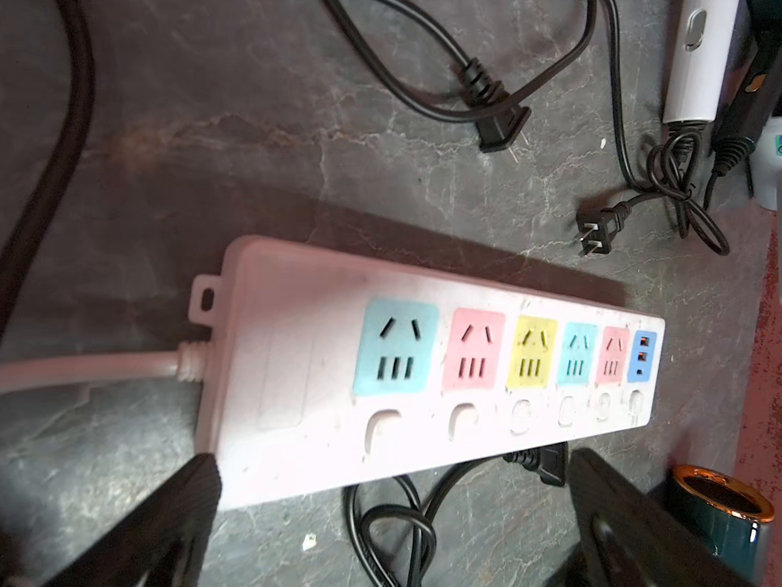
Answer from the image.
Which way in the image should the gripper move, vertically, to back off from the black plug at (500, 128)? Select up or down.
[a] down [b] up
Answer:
a
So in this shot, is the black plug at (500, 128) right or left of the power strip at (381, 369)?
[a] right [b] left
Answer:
a
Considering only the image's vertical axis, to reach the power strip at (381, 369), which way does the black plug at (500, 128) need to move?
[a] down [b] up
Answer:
a
